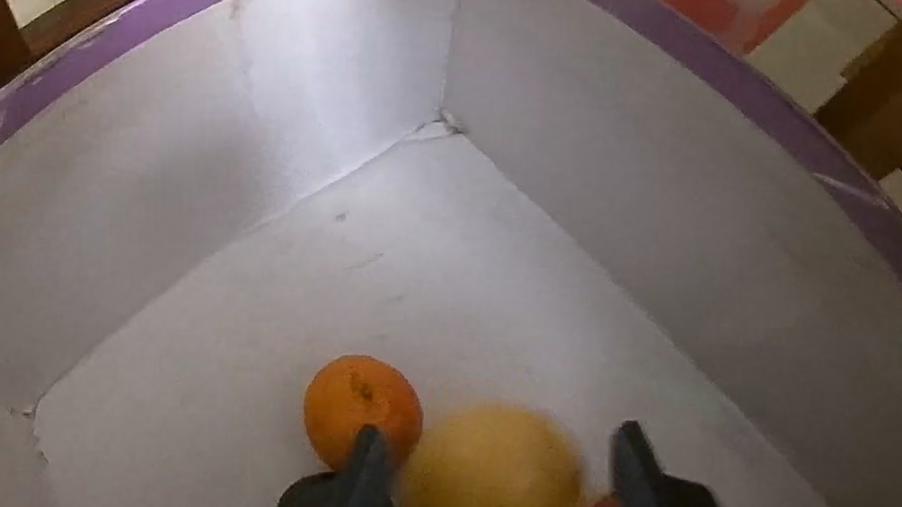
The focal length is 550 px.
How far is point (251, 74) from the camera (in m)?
0.161
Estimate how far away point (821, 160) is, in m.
0.135
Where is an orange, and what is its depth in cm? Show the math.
Position in the image: (352, 393)
Opposite edges: (303, 416), (420, 406)
Size in pixels = √((420 - 303)² + (416 - 406)²) = 117 px
Physical size ≈ 3.7 cm
Depth = focal length · physical size / size in pixels = 550 · 3.7 / 117 = 17.4 cm
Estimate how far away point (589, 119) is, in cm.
19.2
